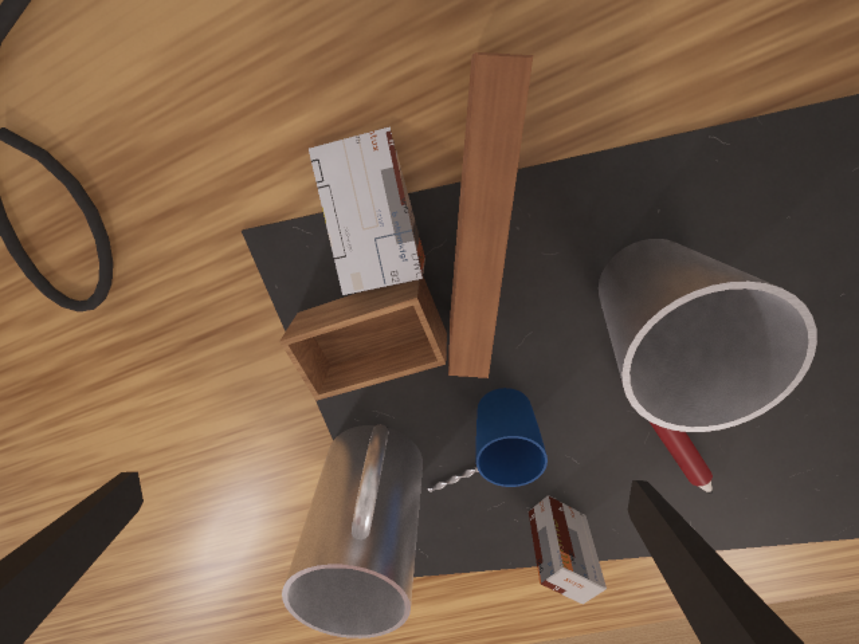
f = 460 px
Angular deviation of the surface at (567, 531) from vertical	0°
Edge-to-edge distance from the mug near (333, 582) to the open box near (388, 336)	2.7 centimeters
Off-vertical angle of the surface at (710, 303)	8°
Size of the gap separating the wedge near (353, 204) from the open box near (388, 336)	0.7 centimeters
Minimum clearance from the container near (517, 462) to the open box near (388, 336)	5.0 centimeters
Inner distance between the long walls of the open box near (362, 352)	3.6 centimeters
